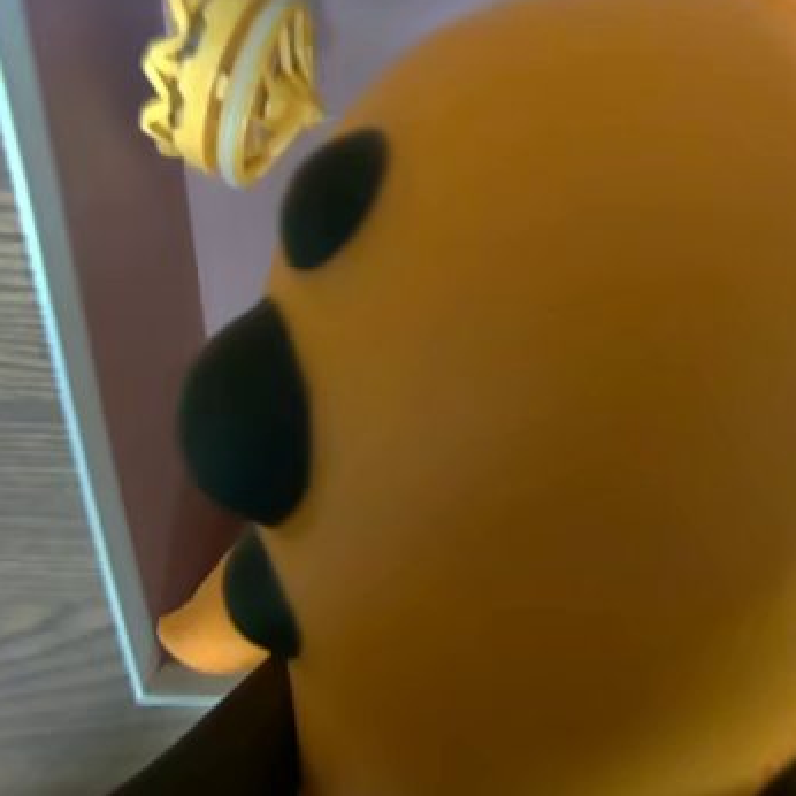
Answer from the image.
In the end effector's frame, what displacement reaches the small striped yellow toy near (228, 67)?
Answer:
left by 2.4 inches / up by 2.5 inches / forward by 4.5 inches
